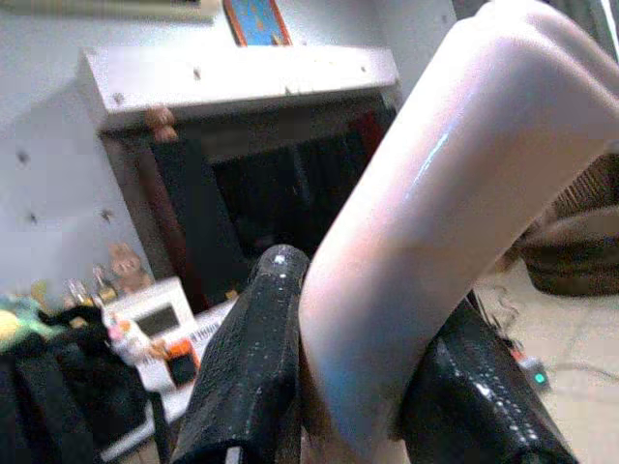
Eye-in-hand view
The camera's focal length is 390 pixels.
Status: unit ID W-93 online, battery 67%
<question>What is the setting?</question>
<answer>A room in a home</answer>
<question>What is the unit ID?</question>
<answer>W-93</answer>
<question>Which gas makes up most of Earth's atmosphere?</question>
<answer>Nitrogen</answer>
<question>how far away is the spot at <268, 293> from the camera in this shot
Answer in centimetres.</question>
<answer>7 centimetres.</answer>
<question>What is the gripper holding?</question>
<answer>The gripper is holding a smooth, shiny, pale object with a long rounded shape.</answer>
<question>What's the range from the camera to the smooth pale plastic handle located at <426, 222>? Answer in centimetres.</question>
<answer>That's 6 centimetres.</answer>
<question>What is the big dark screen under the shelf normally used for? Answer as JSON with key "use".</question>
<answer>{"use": "watching shows and videos"}</answer>
